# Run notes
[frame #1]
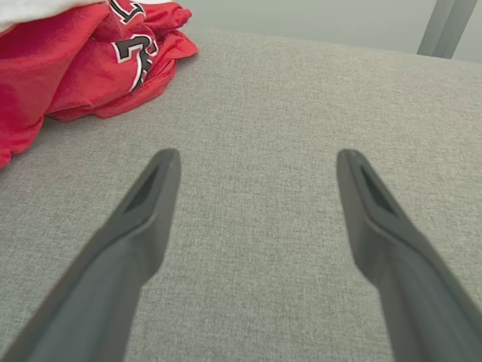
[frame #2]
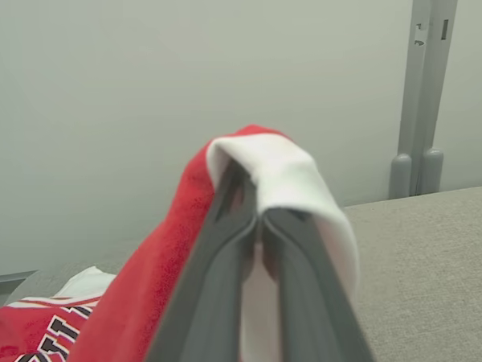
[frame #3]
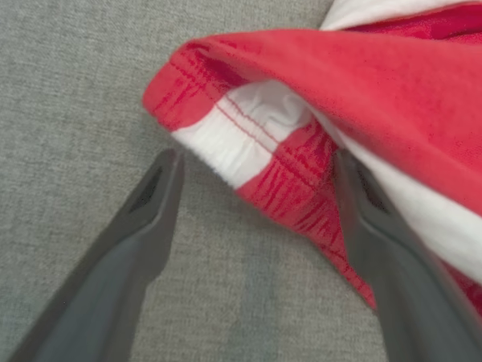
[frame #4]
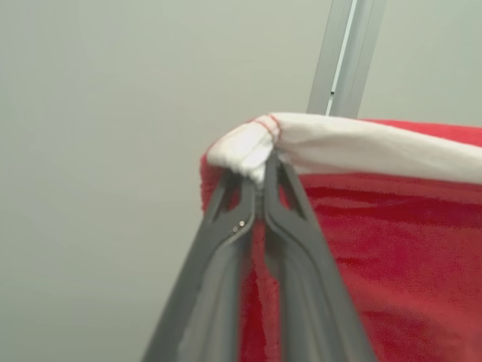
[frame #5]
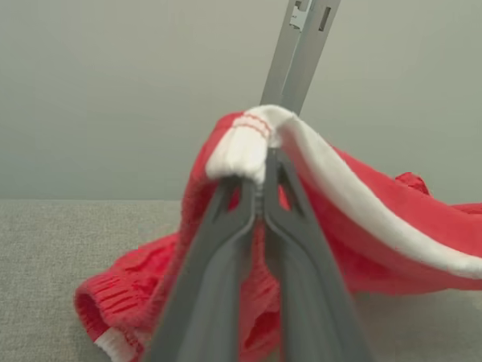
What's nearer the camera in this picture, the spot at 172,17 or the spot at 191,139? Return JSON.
{"result": "spot at 172,17"}

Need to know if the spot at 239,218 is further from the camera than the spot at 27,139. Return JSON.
{"result": false}

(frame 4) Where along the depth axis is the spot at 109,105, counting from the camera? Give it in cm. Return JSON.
{"result_cm": 46.5}

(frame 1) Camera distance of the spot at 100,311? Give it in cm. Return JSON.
{"result_cm": 6.8}

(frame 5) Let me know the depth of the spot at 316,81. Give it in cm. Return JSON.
{"result_cm": 60.5}

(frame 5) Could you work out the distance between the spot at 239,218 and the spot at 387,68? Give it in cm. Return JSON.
{"result_cm": 61.6}

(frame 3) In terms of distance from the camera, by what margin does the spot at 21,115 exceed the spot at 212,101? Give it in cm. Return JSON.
{"result_cm": 2.1}

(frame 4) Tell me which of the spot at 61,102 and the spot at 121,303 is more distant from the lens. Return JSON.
{"result": "spot at 121,303"}

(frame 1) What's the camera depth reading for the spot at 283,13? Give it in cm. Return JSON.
{"result_cm": 72.7}

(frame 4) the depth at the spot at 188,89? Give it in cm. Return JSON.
{"result_cm": 48.0}

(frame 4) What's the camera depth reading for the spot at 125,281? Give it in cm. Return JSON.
{"result_cm": 53.0}

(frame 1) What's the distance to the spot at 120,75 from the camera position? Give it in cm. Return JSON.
{"result_cm": 29.0}

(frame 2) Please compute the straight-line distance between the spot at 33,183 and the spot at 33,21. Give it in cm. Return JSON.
{"result_cm": 31.3}

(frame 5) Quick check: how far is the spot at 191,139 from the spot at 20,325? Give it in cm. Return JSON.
{"result_cm": 41.4}

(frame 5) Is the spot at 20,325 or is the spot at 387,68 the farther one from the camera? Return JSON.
{"result": "spot at 387,68"}

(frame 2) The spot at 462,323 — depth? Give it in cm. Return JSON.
{"result_cm": 35.9}

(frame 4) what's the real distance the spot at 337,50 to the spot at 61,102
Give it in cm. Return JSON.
{"result_cm": 35.4}

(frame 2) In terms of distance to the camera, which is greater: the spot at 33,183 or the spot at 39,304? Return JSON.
{"result": "spot at 33,183"}

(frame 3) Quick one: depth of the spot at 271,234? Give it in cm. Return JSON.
{"result_cm": 14.0}

